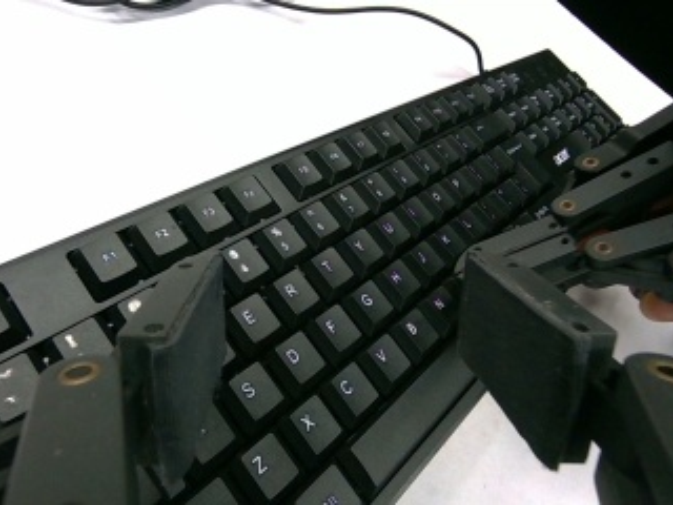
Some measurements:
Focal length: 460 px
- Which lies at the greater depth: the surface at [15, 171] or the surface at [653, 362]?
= surface at [15, 171]
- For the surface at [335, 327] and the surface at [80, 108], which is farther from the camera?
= surface at [80, 108]
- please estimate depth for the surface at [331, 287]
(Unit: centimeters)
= 16.7
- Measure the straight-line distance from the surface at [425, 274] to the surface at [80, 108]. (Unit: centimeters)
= 16.2
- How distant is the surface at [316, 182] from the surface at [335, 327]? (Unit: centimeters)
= 6.3
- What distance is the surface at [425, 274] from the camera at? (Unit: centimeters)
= 19.2
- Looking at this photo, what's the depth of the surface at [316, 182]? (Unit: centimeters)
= 18.9
